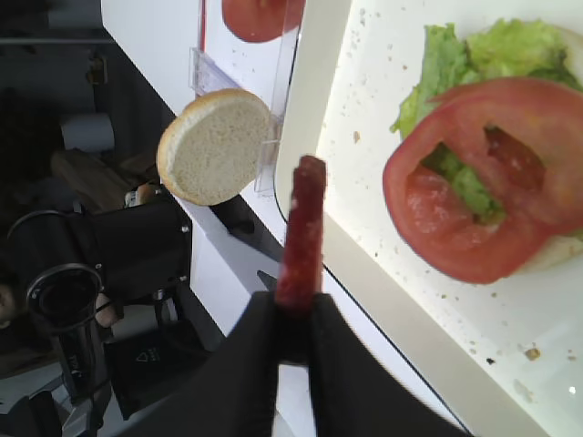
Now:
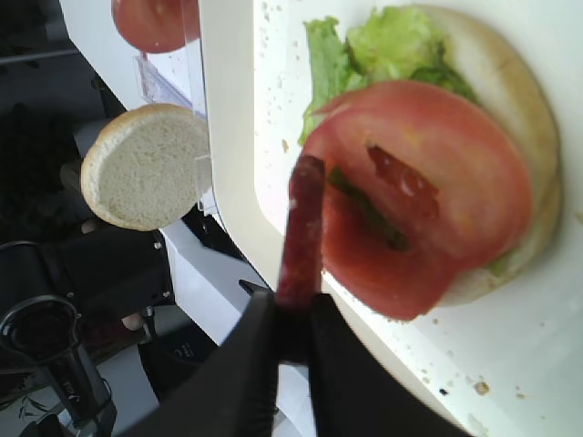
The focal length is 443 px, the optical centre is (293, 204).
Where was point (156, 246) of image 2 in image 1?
[183, 229]
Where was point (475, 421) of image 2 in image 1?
[520, 386]
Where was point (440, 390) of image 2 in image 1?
[487, 359]
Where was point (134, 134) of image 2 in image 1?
[214, 112]
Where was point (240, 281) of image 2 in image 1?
[259, 272]
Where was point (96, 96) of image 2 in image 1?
[88, 90]
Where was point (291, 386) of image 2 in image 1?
[289, 381]
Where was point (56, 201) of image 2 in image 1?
[33, 190]
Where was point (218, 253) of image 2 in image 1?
[241, 243]
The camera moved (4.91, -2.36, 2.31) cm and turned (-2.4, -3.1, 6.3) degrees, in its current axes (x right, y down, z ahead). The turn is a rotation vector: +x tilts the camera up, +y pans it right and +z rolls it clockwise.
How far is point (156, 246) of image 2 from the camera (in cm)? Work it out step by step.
Same point in image 1: (183, 229)
Lens distortion: small
Without the rotation = (183, 229) rotated by (2.4, 3.1, -6.3) degrees = (211, 221)
Shift in x = 211 − 156 = 55 px
Pixels from centre = 211 − 293 = -82 px
Depth = (focal length × move right − pixels from centre × move ahead) / shift = (443 × 4.91 − (-82) × 2.31) / 55 = (2175.13 − (-189.42)) / 55 = 2364.55 / 55 = 43.0 cm
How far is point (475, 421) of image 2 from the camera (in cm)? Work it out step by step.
Same point in image 1: (520, 386)
Lens distortion: small
Without the rotation = (520, 386) rotated by (2.4, 3.1, -6.3) degrees = (565, 342)
Shift in x = 565 − 475 = 90 px
Pixels from centre = 565 − 293 = 272 px
Depth = (focal length × move right − pixels from centre × move ahead) / shift = (443 × 4.91 − 272 × 2.31) / 90 = (2175.13 − 628.32) / 90 = 1546.81 / 90 = 17.2 cm
